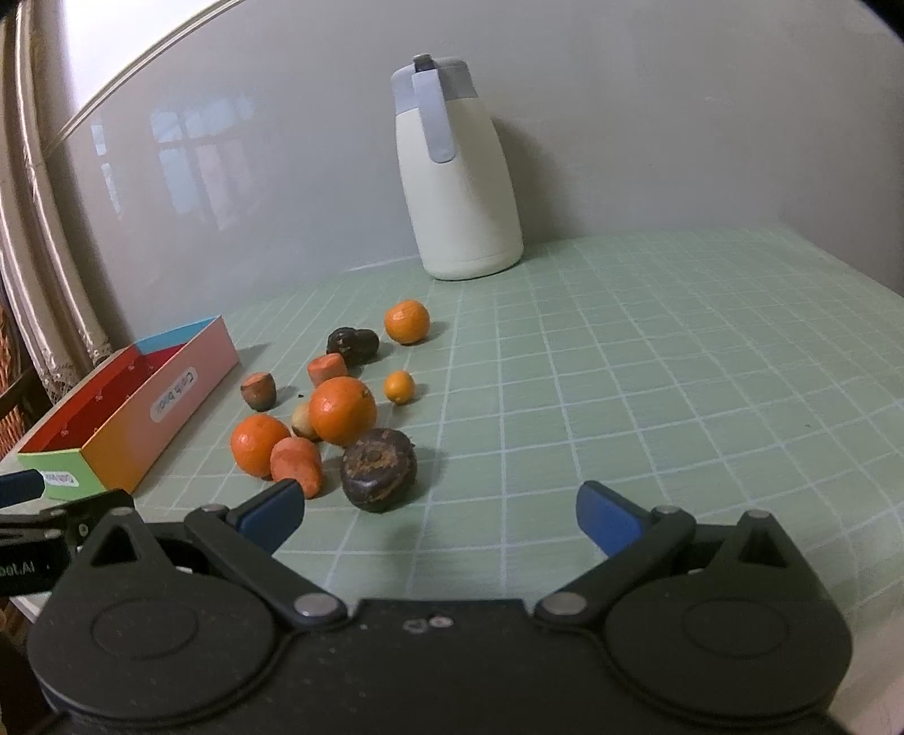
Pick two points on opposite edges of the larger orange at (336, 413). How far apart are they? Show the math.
Physical size ≈ 4.0 cm
Opposite edges: (314, 430), (369, 389)
Size in pixels = √((369 − 314)² + (430 − 389)²) = 69 px
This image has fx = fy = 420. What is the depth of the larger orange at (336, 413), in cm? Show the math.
Depth = focal length × physical size / size in pixels = 420 × 4.0 / 69 = 24.3 cm
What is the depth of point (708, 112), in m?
0.407
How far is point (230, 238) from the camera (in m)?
0.606
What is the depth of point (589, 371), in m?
0.261
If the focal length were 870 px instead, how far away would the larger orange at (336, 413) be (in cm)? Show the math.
Depth = focal length × physical size / size in pixels = 870 × 4.0 / 69 = 50.4 cm
